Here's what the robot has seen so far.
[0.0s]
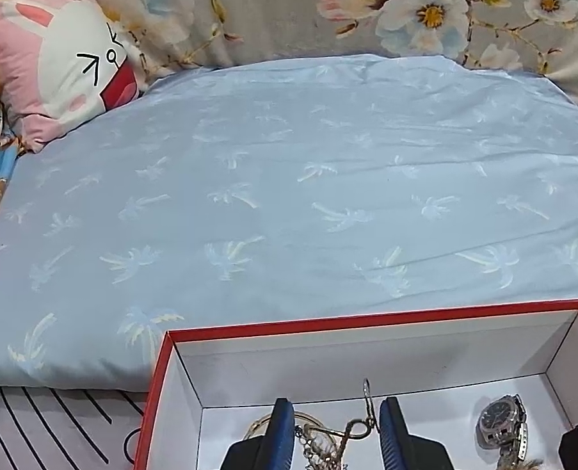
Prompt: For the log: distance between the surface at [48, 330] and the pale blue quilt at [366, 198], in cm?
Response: 27.1cm

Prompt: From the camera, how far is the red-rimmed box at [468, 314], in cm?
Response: 18.0cm

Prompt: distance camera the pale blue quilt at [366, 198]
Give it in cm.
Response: 33.8cm

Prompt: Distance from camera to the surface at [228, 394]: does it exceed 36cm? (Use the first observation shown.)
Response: Nope

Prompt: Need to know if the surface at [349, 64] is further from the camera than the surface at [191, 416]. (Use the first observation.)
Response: Yep

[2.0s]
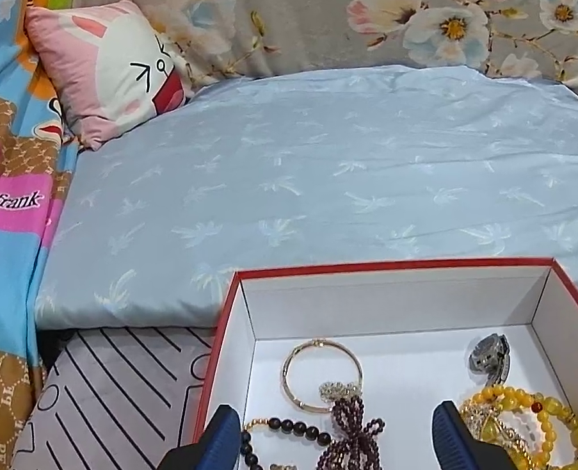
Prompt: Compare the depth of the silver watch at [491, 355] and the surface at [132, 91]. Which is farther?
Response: The surface at [132, 91]

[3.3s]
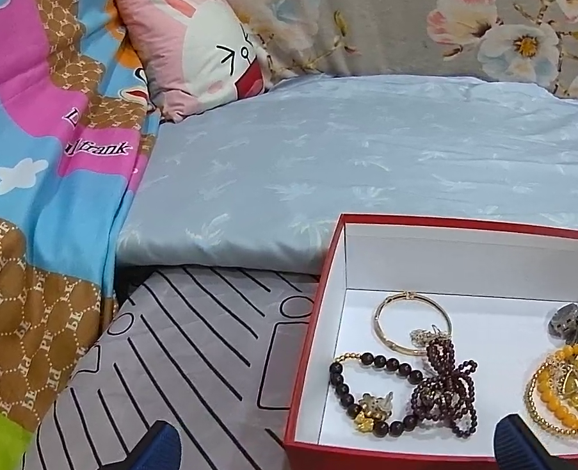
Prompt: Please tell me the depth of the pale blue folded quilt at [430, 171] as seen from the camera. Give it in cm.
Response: 41.4cm

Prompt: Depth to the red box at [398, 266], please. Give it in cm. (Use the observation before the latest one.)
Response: 25.3cm

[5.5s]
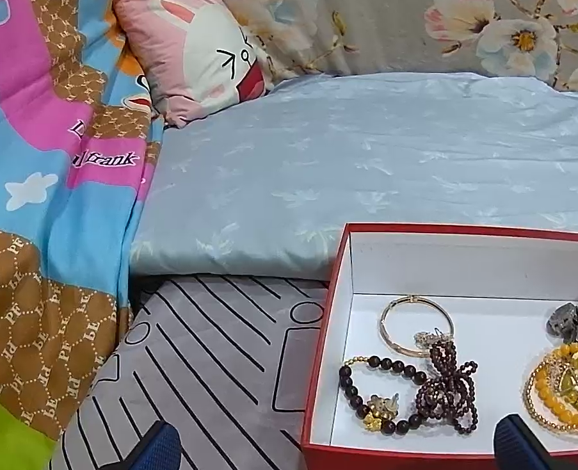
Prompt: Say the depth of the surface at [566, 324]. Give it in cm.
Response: 23.0cm

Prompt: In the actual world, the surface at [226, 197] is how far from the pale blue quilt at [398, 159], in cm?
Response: 21.3cm

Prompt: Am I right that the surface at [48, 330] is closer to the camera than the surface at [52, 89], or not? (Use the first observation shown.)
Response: Yep

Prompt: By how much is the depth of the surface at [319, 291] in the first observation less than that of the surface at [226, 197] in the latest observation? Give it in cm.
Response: 17.4cm

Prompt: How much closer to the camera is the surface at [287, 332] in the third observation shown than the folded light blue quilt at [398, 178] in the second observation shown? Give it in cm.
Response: 16.6cm

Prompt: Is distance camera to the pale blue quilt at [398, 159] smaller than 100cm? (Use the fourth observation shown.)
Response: Yep

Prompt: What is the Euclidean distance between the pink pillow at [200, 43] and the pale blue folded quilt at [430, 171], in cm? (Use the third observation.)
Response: 59.9cm

